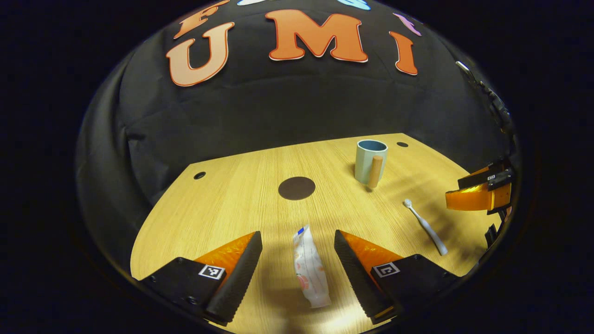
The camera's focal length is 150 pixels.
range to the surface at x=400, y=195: 25.8cm
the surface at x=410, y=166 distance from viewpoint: 33.8cm
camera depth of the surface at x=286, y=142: 55.0cm
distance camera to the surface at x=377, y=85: 42.0cm
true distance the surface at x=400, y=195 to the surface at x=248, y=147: 52.5cm
